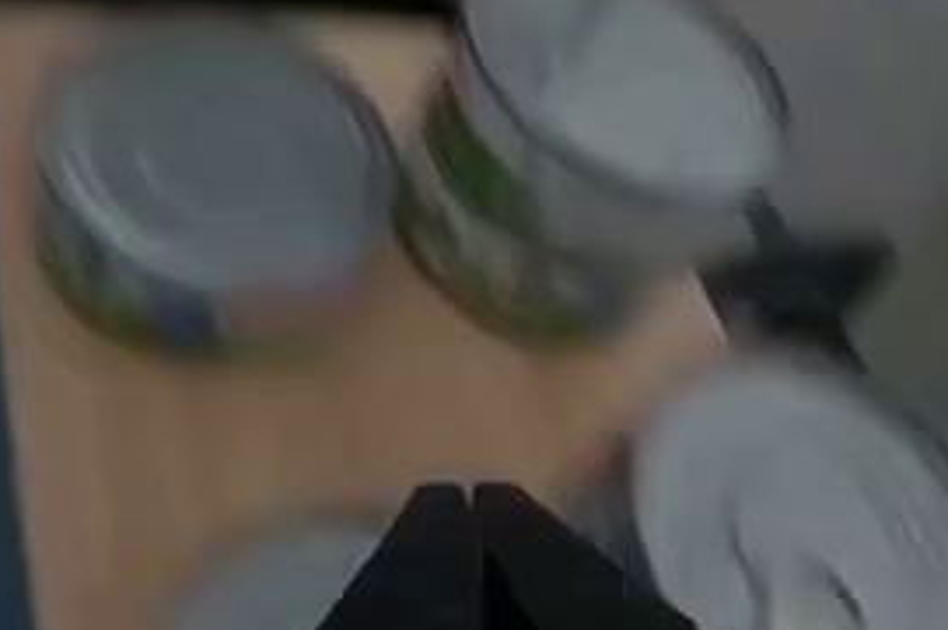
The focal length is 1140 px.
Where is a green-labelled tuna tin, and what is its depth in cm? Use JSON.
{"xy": [215, 152], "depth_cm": 26.3}
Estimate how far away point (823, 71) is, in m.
2.032
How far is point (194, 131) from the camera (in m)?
0.265
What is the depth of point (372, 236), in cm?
26.6
